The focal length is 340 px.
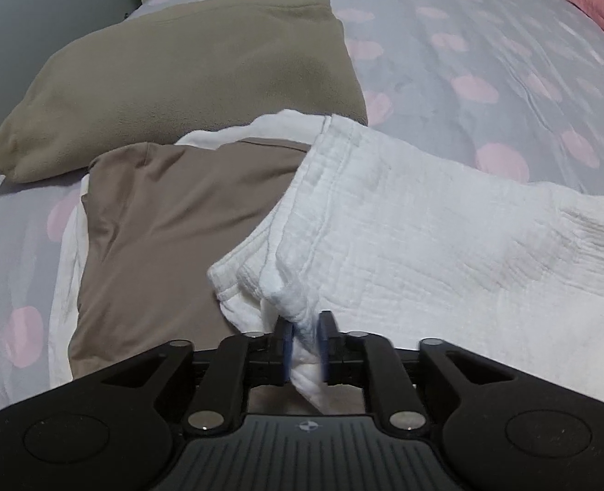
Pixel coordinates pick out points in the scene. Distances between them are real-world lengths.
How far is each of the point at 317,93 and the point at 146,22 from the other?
1.058 feet

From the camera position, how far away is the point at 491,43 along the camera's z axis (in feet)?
1.64

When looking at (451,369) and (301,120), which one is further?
(301,120)

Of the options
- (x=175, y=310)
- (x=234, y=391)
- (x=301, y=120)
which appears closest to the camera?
(x=234, y=391)

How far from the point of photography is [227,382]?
7.4 centimetres

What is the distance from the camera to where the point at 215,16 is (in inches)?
15.18

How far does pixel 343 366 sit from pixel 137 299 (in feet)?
0.54

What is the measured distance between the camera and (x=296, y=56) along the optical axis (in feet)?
1.09

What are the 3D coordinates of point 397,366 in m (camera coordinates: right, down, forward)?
(0.024, 0.031, 0.081)

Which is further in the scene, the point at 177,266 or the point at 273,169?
the point at 273,169

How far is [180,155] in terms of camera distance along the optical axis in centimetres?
27.3

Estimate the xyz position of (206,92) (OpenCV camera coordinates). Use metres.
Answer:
(-0.099, -0.157, 0.322)

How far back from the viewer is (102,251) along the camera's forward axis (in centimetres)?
22.2

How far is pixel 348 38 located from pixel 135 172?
41.5 cm

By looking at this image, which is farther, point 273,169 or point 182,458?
point 273,169

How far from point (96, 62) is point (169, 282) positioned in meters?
0.37

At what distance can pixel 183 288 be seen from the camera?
213 mm

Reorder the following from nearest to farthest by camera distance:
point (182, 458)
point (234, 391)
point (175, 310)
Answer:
point (182, 458) < point (234, 391) < point (175, 310)

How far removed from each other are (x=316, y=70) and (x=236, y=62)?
88 mm

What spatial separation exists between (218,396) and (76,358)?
18.2 centimetres

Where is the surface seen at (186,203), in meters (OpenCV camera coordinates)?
(-0.086, -0.031, 0.246)

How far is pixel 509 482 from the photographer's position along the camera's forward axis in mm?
39

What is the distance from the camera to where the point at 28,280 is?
30.2cm
